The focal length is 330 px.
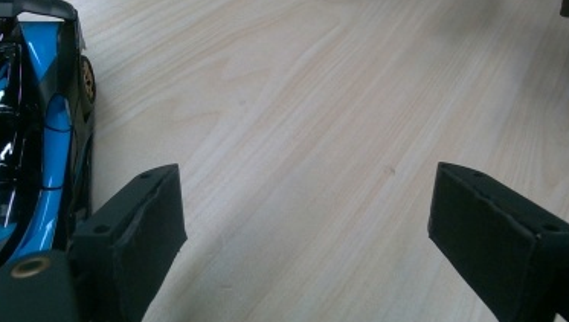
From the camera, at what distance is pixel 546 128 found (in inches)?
8.78

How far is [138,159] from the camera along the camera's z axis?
0.150 meters

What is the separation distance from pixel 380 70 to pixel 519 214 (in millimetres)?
166

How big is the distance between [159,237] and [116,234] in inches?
0.64

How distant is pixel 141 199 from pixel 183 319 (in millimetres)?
72

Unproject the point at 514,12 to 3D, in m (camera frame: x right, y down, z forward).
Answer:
(0.195, -0.126, 0.285)

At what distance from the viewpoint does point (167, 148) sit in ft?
0.512

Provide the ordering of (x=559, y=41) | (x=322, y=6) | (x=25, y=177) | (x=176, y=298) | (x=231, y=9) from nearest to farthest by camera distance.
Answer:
(x=25, y=177) → (x=176, y=298) → (x=231, y=9) → (x=322, y=6) → (x=559, y=41)

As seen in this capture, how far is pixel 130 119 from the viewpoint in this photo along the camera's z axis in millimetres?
159

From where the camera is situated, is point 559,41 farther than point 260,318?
Yes

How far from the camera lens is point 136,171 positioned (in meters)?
0.147

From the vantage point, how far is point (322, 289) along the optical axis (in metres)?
0.142

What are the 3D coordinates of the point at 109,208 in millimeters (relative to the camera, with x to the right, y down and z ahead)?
(-39, 11, 73)

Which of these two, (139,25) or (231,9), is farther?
(231,9)

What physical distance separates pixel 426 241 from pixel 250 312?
0.299ft

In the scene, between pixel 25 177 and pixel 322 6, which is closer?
pixel 25 177

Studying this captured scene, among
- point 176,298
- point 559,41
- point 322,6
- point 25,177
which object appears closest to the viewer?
point 25,177

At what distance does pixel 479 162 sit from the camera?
196 millimetres

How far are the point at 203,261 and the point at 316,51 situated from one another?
0.143 meters

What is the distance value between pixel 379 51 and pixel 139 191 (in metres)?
0.191

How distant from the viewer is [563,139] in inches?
8.73

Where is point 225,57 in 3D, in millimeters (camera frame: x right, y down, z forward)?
(-34, -60, 190)

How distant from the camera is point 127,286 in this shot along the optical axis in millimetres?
66
